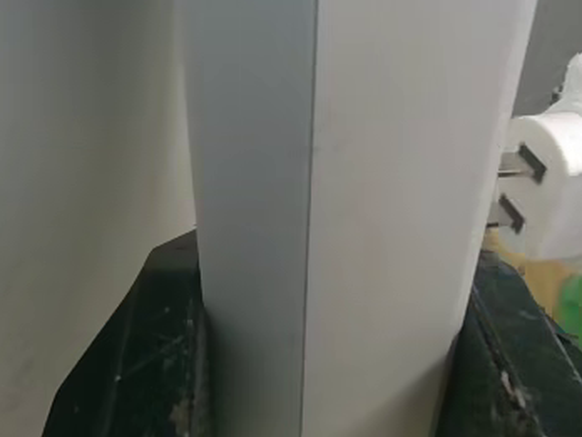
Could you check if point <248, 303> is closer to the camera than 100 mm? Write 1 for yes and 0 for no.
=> 1
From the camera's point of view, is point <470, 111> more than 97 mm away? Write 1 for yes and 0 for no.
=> 0
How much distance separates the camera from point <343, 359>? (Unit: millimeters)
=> 68 mm.
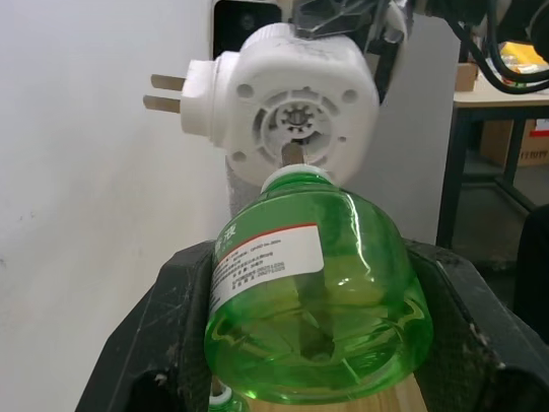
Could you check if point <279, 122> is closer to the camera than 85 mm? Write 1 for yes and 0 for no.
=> 0
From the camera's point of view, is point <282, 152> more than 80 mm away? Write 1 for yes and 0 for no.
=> 1
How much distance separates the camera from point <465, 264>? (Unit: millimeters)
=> 74 mm.
